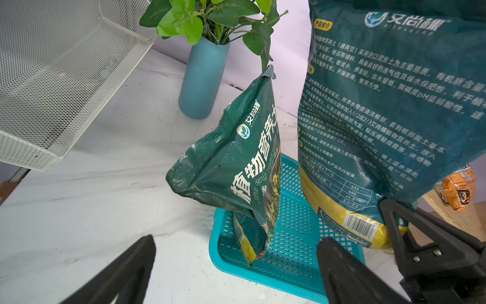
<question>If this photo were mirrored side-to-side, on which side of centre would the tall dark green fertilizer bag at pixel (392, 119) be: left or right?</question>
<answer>Left</answer>
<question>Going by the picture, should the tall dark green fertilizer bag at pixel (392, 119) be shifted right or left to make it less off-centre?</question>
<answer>Left</answer>
